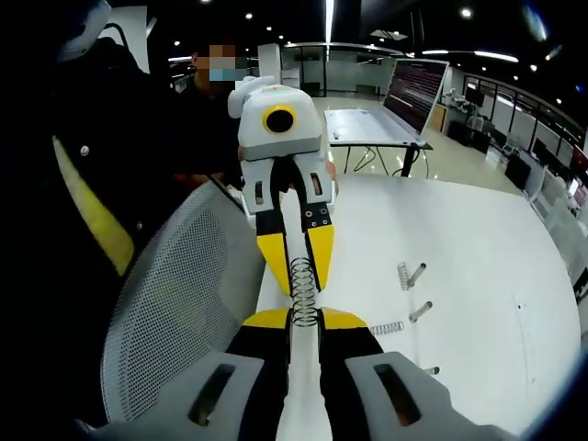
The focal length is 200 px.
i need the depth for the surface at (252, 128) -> Looks like 0.147 meters.
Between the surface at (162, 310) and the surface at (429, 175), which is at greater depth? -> Probably the surface at (429, 175).
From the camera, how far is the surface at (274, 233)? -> It's roughly 0.147 meters from the lens.
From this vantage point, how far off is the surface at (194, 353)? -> Close to 0.200 meters.
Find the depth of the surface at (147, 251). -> Depth: 0.185 meters.
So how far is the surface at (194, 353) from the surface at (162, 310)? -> Close to 0.079 meters.
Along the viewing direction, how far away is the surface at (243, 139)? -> The camera is 0.156 meters from the surface at (243, 139).
